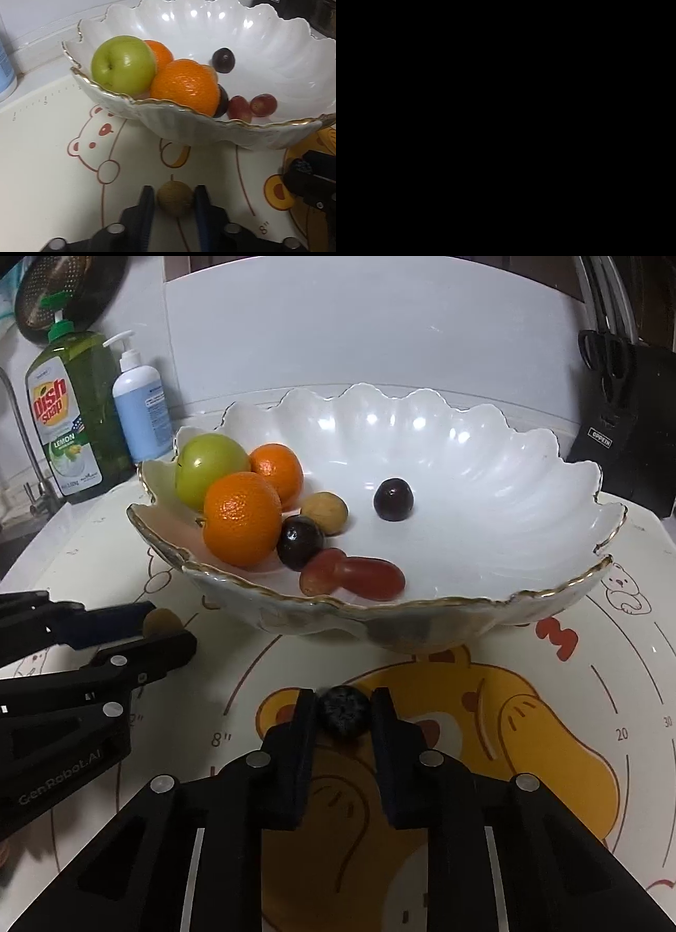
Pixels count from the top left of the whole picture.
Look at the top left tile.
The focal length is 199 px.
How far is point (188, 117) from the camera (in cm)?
8.1
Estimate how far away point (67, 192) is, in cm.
13.1
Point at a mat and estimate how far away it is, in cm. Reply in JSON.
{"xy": [40, 180], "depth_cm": 13.6}
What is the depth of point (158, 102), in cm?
7.9
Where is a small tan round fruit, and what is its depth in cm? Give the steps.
Position in the image: (175, 198)
Opposite edges: (161, 185), (189, 211)
Apparent size = √((189 - 161)² + (211 - 185)²) = 38 px
Real size ≈ 2.3 cm
Depth = focal length × real size / apparent size = 199 × 2.3 / 38 = 12.0 cm
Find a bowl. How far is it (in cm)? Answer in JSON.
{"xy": [240, 135], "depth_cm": 9.3}
